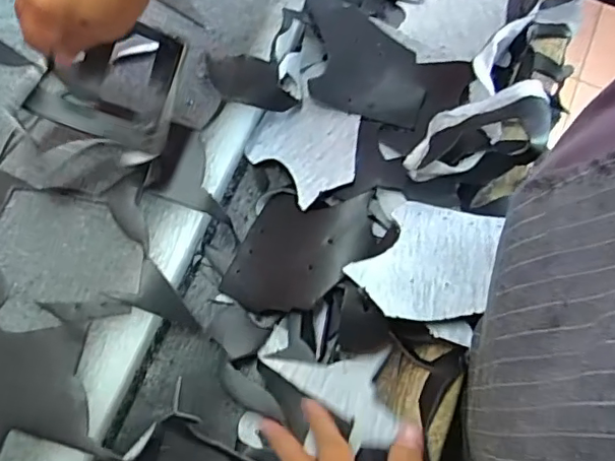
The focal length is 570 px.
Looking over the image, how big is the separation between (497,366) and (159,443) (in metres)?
0.276

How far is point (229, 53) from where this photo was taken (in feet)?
1.639

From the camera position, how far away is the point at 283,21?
1.635 feet

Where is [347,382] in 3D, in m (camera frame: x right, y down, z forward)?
(0.030, 0.116, 0.435)

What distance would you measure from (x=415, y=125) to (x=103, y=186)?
26.8 centimetres

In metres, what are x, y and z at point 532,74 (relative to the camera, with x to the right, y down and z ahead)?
(0.192, -0.134, 0.497)

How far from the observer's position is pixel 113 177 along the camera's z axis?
1.497 feet

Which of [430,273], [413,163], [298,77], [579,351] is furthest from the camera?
[298,77]

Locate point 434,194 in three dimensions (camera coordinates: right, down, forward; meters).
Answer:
(0.103, -0.029, 0.466)

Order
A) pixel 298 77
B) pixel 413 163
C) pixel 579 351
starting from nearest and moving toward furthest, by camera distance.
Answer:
pixel 579 351 → pixel 413 163 → pixel 298 77

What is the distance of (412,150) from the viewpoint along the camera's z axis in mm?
479

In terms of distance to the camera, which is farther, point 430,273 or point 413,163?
point 413,163

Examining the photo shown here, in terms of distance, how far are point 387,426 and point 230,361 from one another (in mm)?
129

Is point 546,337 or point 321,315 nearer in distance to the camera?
point 546,337

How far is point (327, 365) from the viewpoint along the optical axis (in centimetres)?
44.5

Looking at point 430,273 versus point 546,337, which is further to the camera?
point 430,273

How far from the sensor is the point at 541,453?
0.246m

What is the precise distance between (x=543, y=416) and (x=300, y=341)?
0.747 ft

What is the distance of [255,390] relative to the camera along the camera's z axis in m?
0.437

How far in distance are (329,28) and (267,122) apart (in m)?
0.106

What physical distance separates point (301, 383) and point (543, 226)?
0.748ft

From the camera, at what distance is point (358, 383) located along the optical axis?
434 mm

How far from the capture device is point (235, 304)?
18.56 inches
